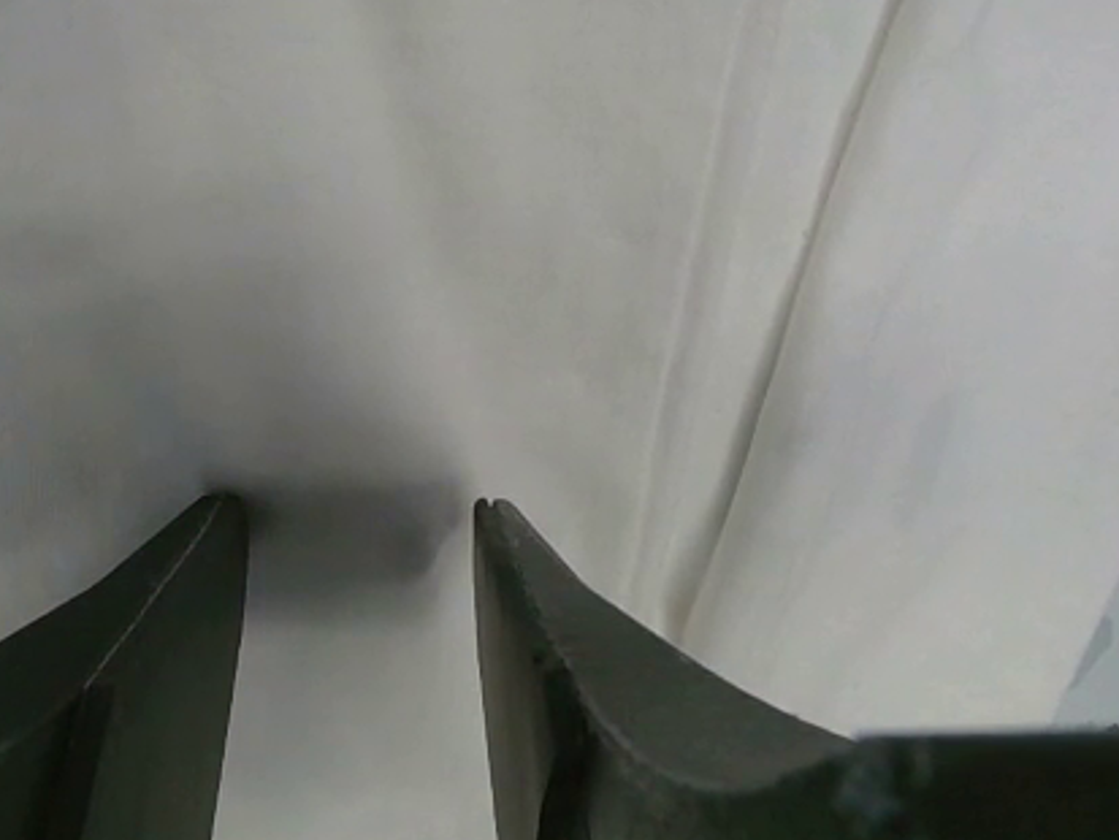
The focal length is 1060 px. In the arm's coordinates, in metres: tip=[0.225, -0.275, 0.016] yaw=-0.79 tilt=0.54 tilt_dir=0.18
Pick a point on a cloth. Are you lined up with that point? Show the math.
Cloth: pixel (321, 101)
Going straight down, the gripper lands at: (334, 479)
Gap right in the image ≈ -0.002 m
Gap up in the image ≈ 0.057 m
Image right, in the arm's axes = (cos(yaw), sin(yaw)) = (cos(-0.79), sin(-0.79)) = (0.704, -0.710)
Image up, in the arm's axes = (-sin(yaw), cos(yaw)) = (0.710, 0.704)
Move = gap right · image right + gap up · image up = -0.002 · (0.704, -0.710) + 0.057 · (0.710, 0.704) = (0.039, 0.042) m
Goal = tip + move = (0.225, -0.275) + (0.039, 0.042) = (0.264, -0.233) m
Length of the move = √(0.039² + 0.042²) = 0.057 m
Lined up (within 0.02 m)? 0.057 ≥ 0.02, so no
